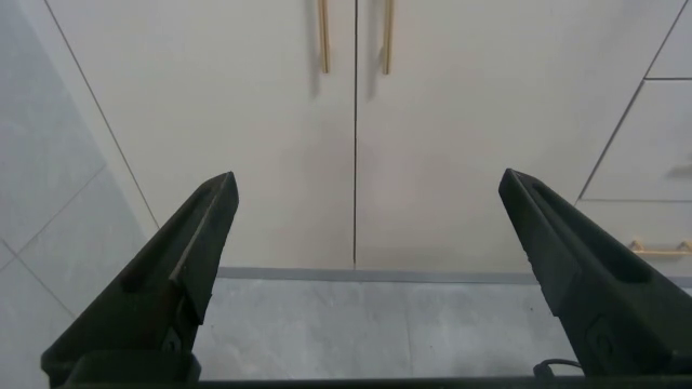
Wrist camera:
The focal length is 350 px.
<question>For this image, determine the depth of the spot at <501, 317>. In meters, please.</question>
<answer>0.813 m</answer>
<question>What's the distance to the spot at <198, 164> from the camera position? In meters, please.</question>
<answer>0.613 m</answer>
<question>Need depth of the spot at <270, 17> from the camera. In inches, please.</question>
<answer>18.0 in</answer>
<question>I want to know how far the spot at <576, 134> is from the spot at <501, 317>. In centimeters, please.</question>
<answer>46.1 cm</answer>
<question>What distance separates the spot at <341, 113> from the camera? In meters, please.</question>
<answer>0.540 m</answer>
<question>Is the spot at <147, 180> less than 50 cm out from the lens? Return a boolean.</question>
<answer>False</answer>
